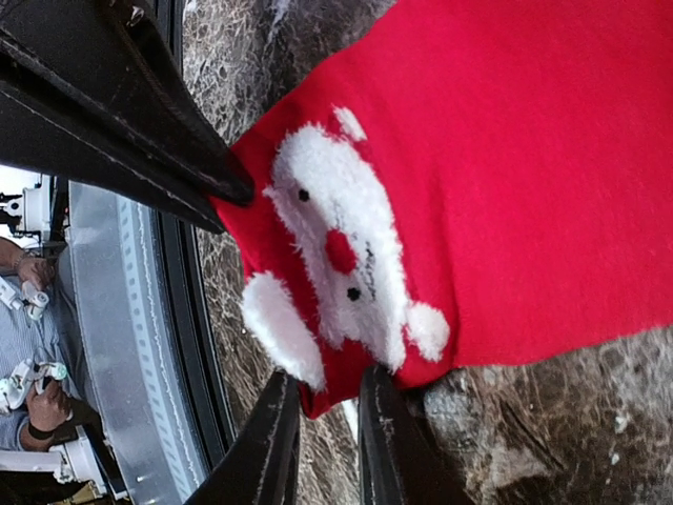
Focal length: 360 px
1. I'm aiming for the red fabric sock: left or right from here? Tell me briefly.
Right!
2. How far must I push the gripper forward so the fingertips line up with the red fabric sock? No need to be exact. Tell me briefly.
Around 0.01 m forward.
